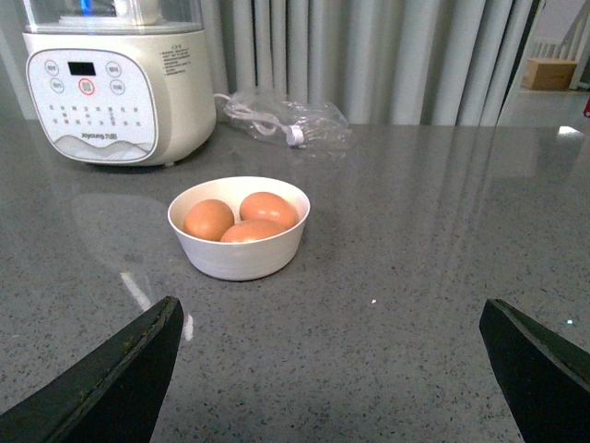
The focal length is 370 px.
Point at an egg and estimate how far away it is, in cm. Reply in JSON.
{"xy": [261, 205], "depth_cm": 32.7}
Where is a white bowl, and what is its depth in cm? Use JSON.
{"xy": [256, 258], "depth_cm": 27.8}
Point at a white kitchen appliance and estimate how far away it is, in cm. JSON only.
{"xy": [120, 76], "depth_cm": 40.7}
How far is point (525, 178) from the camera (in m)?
0.485
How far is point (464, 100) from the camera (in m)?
0.699
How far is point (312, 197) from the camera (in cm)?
43.6
